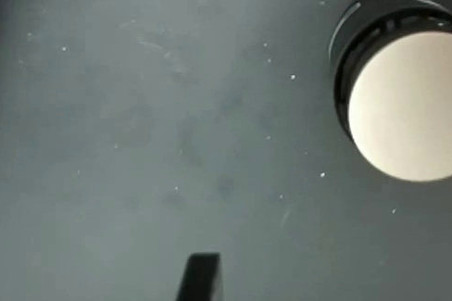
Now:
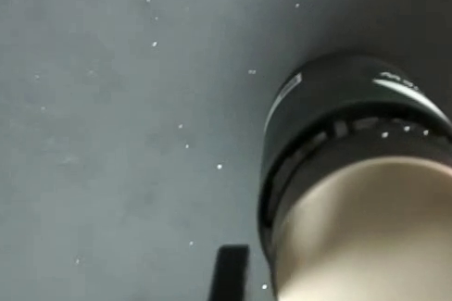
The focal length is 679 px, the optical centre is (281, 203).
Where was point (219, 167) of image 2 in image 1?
[293, 77]
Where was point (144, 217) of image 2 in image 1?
[234, 116]
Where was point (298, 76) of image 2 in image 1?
[357, 4]
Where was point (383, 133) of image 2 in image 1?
[424, 20]
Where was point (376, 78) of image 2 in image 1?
out of view
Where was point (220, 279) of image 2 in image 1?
on the gripper
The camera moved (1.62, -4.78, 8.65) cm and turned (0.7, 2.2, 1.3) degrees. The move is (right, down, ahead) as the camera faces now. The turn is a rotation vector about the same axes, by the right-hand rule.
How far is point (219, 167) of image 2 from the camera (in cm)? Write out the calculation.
Same point in image 1: (293, 77)
Lens distortion: small
Without the rotation = (293, 77) rotated by (-0.7, -2.2, -1.3) degrees = (264, 86)
Disparity in y = 86 - 167 = -81 px
Pixels from centre = 86 - 203 = -117 px
Depth = (focal length * move down - pixels from centre * move ahead) / disparity = (679 * (-4.78) - (-117) * 8.65) / (-81) = (-3245.62 - (-1012.05)) / (-81) = -2233.57 / (-81) = 27.6 cm
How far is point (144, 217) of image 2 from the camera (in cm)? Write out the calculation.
Same point in image 1: (234, 116)
Lens distortion: small
Without the rotation = (234, 116) rotated by (-0.7, -2.2, -1.3) degrees = (206, 126)
Disparity in y = 126 - 217 = -91 px
Pixels from centre = 126 - 203 = -77 px
Depth = (focal length * move down - pixels from centre * move ahead) / disparity = (679 * (-4.78) - (-77) * 8.65) / (-91) = (-3245.62 - (-666.05)) / (-91) = -2579.57 / (-91) = 28.3 cm
